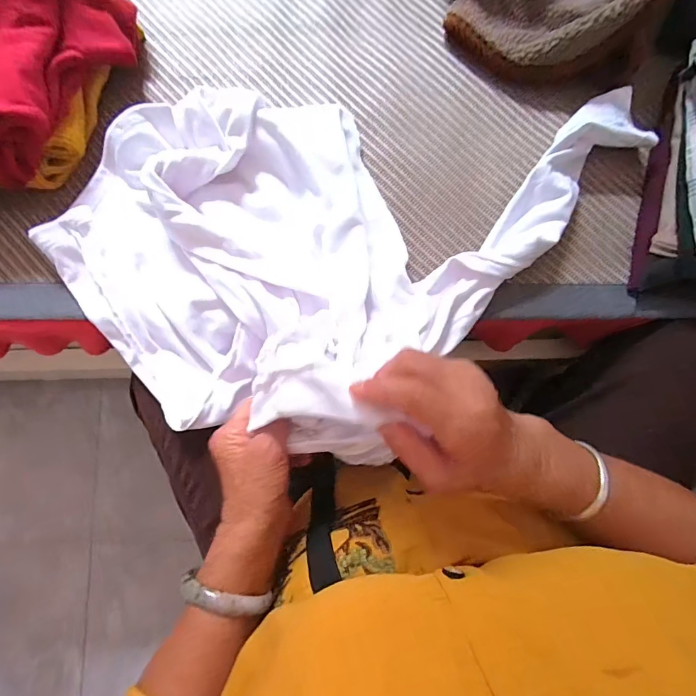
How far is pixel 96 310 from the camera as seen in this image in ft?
1.354

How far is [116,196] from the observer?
0.428 m

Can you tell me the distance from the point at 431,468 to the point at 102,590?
820mm

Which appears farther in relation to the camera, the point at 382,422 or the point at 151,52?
the point at 151,52

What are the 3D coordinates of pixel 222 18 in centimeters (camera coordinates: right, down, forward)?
(-14.5, -38.2, 48.7)

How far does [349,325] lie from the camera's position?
40.4 cm

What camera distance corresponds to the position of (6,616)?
772 millimetres

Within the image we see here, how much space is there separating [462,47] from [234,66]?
0.259 metres

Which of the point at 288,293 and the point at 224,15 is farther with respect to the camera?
the point at 224,15

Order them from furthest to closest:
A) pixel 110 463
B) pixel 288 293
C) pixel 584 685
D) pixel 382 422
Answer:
pixel 110 463
pixel 288 293
pixel 382 422
pixel 584 685

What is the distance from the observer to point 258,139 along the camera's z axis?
1.395 feet

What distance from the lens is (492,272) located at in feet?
1.372

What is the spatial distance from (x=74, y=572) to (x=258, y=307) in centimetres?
73.1

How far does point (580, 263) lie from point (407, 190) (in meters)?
0.202

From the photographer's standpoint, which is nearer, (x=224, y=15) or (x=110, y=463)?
(x=224, y=15)

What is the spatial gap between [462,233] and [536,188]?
0.284 feet

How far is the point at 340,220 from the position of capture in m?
0.422

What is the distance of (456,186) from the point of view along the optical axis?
0.464 metres

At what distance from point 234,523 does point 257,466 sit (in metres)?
0.046

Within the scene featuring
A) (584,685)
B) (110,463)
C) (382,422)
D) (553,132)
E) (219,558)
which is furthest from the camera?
(110,463)

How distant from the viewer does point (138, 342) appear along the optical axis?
1.376ft

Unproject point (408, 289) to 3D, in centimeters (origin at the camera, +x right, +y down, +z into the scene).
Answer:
(6.2, -5.9, 42.7)

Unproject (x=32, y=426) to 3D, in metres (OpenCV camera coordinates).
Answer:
(-0.616, 0.153, 0.819)
